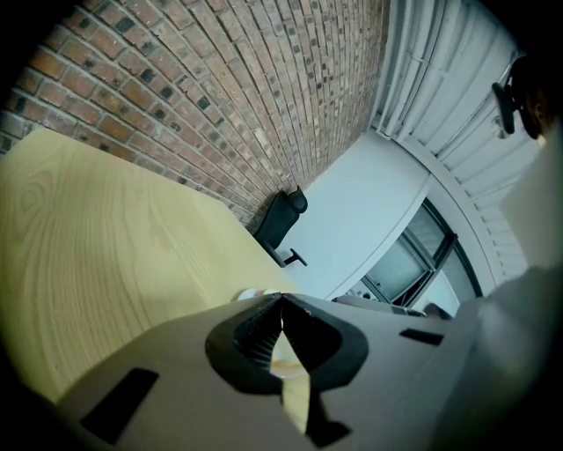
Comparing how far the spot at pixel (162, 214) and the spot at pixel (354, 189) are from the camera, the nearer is the spot at pixel (162, 214).
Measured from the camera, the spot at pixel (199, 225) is 0.28m away.
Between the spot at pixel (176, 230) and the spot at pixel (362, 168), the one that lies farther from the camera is the spot at pixel (362, 168).
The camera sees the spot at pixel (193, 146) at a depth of 0.43m.
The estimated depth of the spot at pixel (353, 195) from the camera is 1.44m.
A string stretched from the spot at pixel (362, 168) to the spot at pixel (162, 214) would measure 1.91m.
